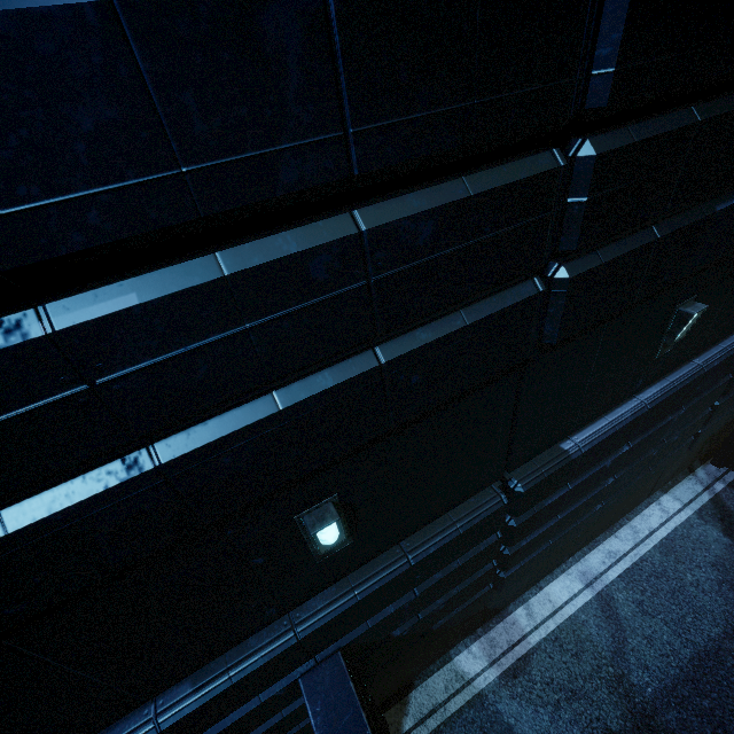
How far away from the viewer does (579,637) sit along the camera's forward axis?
835 centimetres

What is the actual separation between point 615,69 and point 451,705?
10564 mm

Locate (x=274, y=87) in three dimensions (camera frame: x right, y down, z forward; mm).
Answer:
(-375, -1134, 1490)

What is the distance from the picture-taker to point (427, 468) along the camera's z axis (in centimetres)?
395

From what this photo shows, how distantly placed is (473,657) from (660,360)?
7532 mm

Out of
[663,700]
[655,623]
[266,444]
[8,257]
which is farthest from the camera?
[655,623]

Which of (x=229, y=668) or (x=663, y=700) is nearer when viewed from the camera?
(x=229, y=668)

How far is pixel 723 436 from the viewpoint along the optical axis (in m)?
11.2

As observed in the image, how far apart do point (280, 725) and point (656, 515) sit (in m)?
10.6

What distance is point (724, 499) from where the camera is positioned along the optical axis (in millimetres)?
10242

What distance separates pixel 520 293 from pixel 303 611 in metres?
4.13

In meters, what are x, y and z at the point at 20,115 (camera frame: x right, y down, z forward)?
(-1.14, -0.83, 1.21)

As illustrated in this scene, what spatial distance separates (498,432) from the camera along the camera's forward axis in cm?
431

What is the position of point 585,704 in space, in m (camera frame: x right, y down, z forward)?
(4.46, 6.90, 7.50)

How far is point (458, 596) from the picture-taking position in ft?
19.8

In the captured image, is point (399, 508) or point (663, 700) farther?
point (663, 700)

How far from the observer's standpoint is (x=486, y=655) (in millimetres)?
8336

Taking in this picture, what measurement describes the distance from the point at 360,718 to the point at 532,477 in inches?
140

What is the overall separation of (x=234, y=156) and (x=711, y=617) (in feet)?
41.2

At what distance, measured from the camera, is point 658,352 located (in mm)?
5387

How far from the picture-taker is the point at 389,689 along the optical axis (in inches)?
303

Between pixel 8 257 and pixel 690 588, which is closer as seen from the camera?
pixel 8 257

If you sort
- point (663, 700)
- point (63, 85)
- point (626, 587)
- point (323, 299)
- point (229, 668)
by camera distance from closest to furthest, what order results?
1. point (63, 85)
2. point (323, 299)
3. point (229, 668)
4. point (663, 700)
5. point (626, 587)
